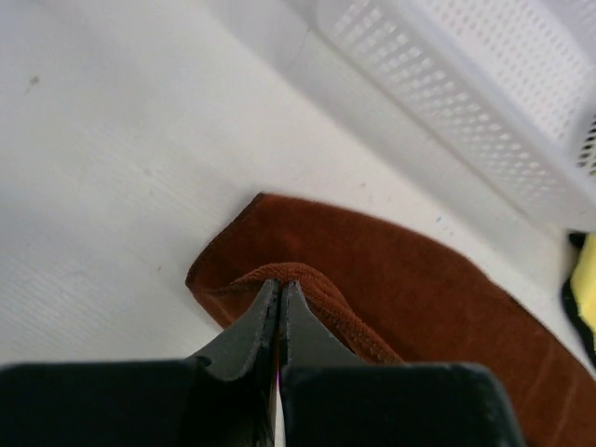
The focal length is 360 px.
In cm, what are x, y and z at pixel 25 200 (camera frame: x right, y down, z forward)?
(-15.9, -1.5, 20.5)

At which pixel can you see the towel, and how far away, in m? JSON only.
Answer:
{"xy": [428, 317], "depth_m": 0.295}

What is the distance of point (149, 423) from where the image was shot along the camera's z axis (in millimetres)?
30

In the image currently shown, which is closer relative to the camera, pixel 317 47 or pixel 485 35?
pixel 317 47

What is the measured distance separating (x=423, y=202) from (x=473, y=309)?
0.336 ft

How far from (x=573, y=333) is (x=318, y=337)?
1.287 feet

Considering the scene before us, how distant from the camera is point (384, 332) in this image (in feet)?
0.922

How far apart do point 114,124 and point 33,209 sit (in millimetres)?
68

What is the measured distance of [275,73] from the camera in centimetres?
26.2

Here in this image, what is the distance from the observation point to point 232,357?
2.97 inches

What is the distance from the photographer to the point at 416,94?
10.16 inches

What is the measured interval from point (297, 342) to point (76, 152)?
0.201m

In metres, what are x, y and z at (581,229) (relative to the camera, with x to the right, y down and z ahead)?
(0.225, 0.002, 0.291)

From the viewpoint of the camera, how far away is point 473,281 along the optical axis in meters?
0.311

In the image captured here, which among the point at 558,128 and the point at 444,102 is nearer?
the point at 444,102

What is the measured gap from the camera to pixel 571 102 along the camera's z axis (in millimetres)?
371

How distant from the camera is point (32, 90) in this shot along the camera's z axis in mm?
209

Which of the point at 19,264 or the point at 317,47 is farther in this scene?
the point at 317,47
